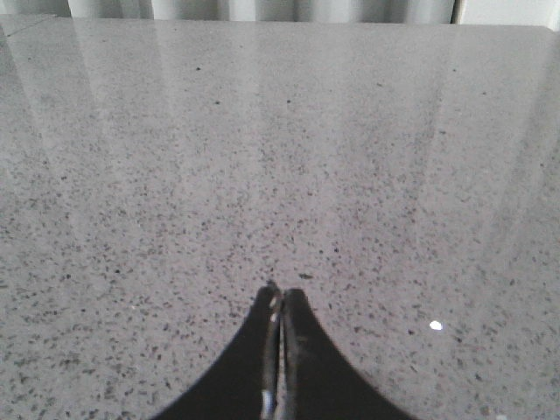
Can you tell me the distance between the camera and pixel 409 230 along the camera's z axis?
0.719 feet

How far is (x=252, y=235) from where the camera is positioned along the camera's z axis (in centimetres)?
21.5

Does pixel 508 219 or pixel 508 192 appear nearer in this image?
pixel 508 219

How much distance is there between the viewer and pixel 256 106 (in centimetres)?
35.4

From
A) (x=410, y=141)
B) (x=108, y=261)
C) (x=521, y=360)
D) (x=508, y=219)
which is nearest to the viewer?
(x=521, y=360)

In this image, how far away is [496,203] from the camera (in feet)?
0.784

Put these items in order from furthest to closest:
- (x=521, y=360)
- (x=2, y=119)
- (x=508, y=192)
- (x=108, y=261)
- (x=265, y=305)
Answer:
(x=2, y=119), (x=508, y=192), (x=108, y=261), (x=521, y=360), (x=265, y=305)

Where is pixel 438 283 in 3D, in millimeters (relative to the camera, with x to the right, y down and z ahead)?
(68, 36, 189)

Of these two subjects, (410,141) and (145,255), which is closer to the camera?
(145,255)

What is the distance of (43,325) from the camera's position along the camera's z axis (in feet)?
0.557

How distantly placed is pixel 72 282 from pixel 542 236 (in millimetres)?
224

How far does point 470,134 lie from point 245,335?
0.274m

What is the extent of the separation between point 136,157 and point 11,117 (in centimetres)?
13.0

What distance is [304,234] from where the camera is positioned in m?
0.216

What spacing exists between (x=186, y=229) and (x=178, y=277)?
35mm

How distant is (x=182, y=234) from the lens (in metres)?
0.216

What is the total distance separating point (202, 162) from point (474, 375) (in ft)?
0.634

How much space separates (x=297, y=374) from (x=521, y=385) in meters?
0.114

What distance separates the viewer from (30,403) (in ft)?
0.470

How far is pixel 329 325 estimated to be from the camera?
0.170 metres

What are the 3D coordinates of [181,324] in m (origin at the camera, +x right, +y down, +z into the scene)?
(-0.040, 0.049, 0.170)

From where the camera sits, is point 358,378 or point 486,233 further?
point 486,233

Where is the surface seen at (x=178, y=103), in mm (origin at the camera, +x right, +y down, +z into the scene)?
(-87, -81, 358)
